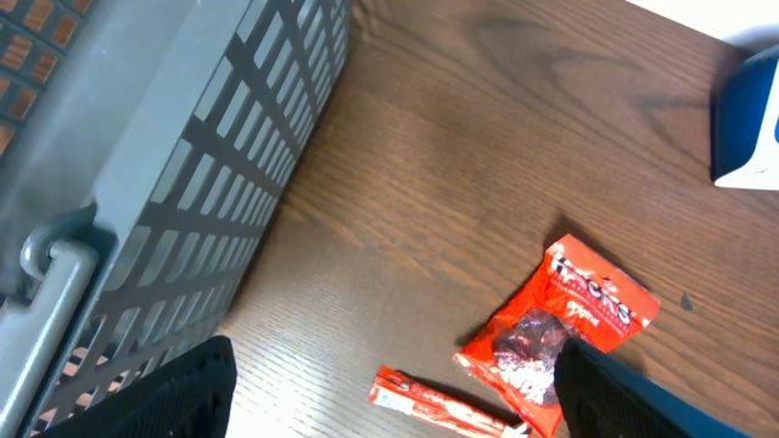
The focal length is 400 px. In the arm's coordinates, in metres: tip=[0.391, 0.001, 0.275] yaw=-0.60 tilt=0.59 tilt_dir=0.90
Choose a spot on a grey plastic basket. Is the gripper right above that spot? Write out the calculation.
Grey plastic basket: pixel (161, 139)
Where the gripper would land: (376, 294)
Offset right in the picture: about -0.069 m
Offset up in the picture: about 0.060 m
Picture right, in the arm's axes = (cos(yaw), sin(yaw)) = (cos(-0.60), sin(-0.60)) = (0.825, -0.565)
Picture up, in the arm's axes = (-sin(yaw), cos(yaw)) = (0.565, 0.825)
Move = offset right * picture right + offset up * picture up = -0.069 * (0.825, -0.565) + 0.060 * (0.565, 0.825) = (-0.023, 0.088) m
Target = tip + move = (0.391, 0.001) + (-0.023, 0.088) = (0.368, 0.089) m
Length of the move = sqrt((-0.023)^2 + 0.088^2) = 0.091 m
Lined up (within 0.02 m)? 0.091 >= 0.02, so no
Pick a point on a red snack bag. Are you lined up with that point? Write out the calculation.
Red snack bag: pixel (579, 299)
Where the gripper would land: (376, 294)
Offset right in the picture: about 0.179 m
Offset up in the picture: about -0.002 m
Picture right, in the arm's axes = (cos(yaw), sin(yaw)) = (cos(-0.60), sin(-0.60)) = (0.825, -0.565)
Picture up, in the arm's axes = (-sin(yaw), cos(yaw)) = (0.565, 0.825)
Move = offset right * picture right + offset up * picture up = 0.179 * (0.825, -0.565) + (-0.002) * (0.565, 0.825) = (0.147, -0.103) m
Target = tip + move = (0.391, 0.001) + (0.147, -0.103) = (0.538, -0.102) m
Length of the move = sqrt(0.147^2 + (-0.103)^2) = 0.179 m
Lined up (within 0.02 m)? 0.179 >= 0.02, so no
